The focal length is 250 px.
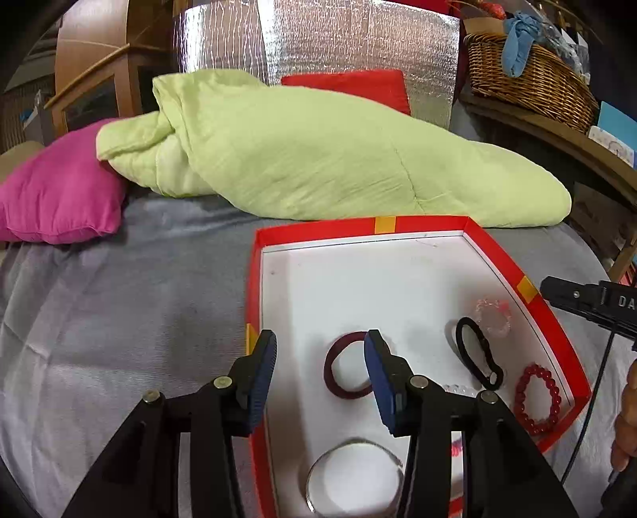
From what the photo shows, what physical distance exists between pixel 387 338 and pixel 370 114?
26.7cm

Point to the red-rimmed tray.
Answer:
[536,315]

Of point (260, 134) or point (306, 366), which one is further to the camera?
point (260, 134)

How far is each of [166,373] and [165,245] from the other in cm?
20.6

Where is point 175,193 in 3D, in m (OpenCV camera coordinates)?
(-0.199, -0.112, 0.286)

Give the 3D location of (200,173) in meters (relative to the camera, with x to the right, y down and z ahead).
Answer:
(-0.136, -0.116, 0.243)

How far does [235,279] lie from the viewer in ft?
0.78

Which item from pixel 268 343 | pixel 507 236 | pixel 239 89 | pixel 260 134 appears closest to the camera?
pixel 268 343

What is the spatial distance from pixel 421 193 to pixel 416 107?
0.66 metres

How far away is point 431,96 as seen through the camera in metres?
0.64

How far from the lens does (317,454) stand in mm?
121

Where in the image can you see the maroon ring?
(345, 365)

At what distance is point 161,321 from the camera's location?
195mm

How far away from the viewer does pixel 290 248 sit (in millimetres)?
258

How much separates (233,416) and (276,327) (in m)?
0.12

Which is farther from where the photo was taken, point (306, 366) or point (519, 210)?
point (519, 210)

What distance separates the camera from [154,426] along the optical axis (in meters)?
0.05

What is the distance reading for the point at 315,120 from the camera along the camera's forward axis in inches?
9.69

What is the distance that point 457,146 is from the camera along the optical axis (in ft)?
0.92
